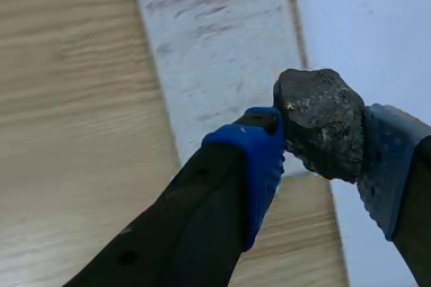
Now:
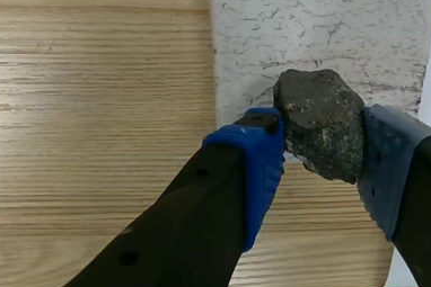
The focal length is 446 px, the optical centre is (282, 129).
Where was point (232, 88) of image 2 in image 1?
[184, 137]
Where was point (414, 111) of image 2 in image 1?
hidden
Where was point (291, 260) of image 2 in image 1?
[269, 284]
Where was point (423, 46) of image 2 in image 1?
hidden
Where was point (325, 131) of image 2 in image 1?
moved
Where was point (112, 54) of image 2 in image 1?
[108, 136]
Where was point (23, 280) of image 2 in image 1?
out of view
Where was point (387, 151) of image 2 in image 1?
on the gripper
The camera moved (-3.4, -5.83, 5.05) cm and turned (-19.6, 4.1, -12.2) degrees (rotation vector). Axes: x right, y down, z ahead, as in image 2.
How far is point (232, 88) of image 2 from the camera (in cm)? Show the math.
Match in image 1: (184, 137)
Lens distortion: small
Corrected for the turn = (184, 137) rotated by (19.6, -4.1, 12.2) degrees = (160, -48)
Disparity in y = -48 - 88 = -136 px
Pixels from centre = -48 - 129 = -177 px
Depth = (focal length * move down - pixels from centre * move ahead) / disparity = (446 * (-5.83) - (-177) * 5.05) / (-136) = (-2600.18 - (-893.85)) / (-136) = -1706.33 / (-136) = 12.5 cm
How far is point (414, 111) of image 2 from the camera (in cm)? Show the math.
Match in image 1: hidden, so can't triangulate
Estimated depth ~ 13.2 cm
